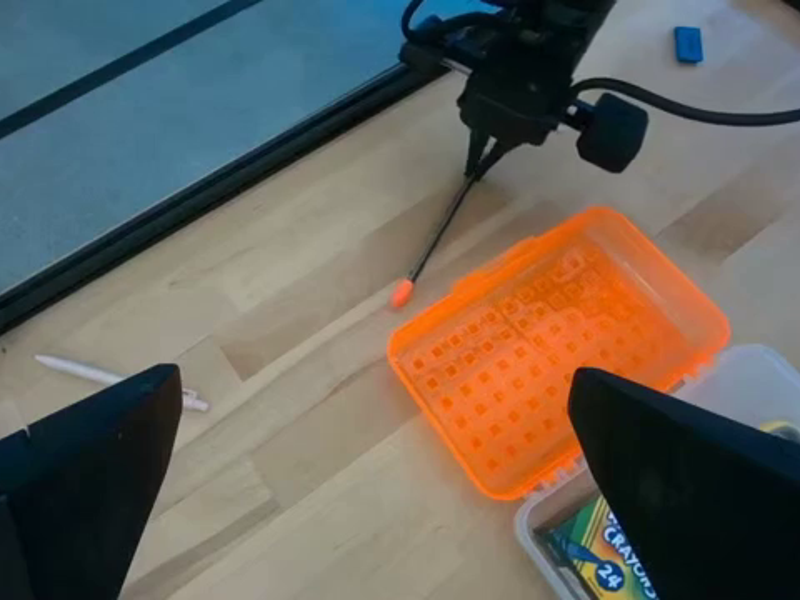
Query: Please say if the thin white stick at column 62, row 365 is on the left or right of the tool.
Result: left
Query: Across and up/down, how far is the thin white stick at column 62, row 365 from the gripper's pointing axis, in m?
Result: left: 0.212 meters, down: 0.128 meters
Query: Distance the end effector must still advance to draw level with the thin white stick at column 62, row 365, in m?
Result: around 0.273 meters
